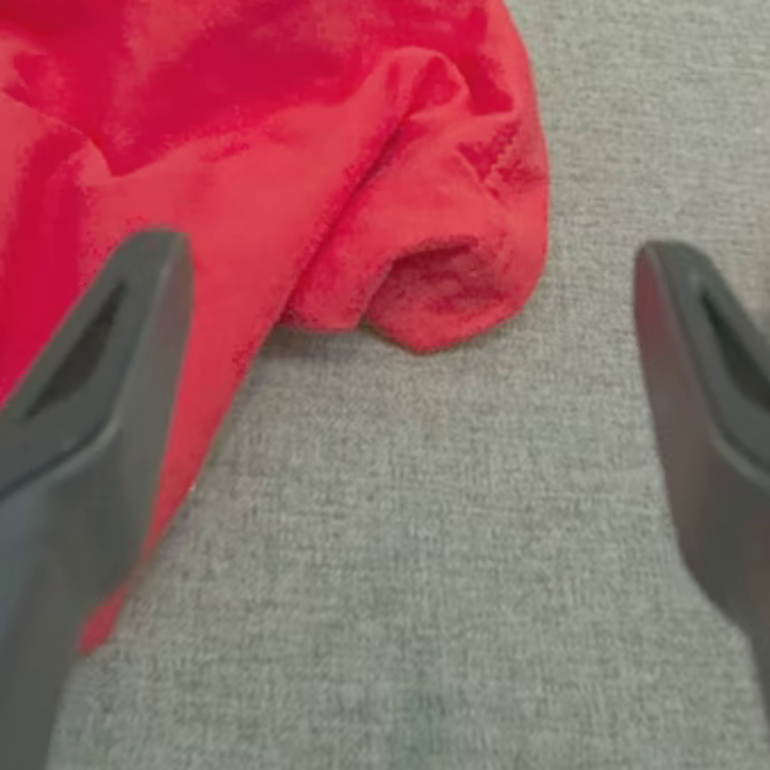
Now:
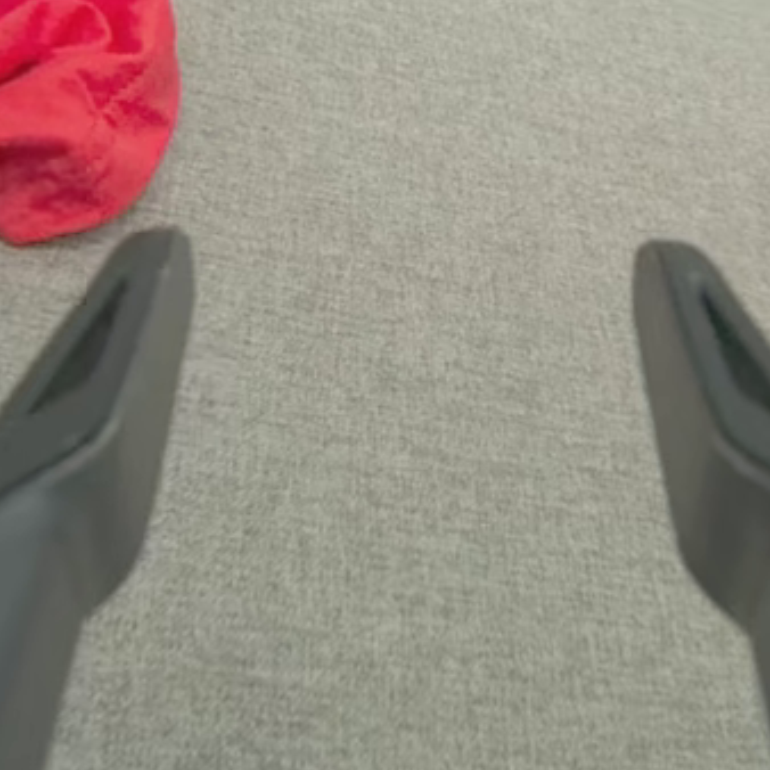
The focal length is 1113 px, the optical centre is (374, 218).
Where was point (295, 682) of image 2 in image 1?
out of view
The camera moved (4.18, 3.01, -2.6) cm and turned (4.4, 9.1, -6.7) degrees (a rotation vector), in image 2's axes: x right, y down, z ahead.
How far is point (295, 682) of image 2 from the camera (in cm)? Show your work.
In image 1: out of view, so can't triangulate
Estimated depth ≈ 17.3 cm
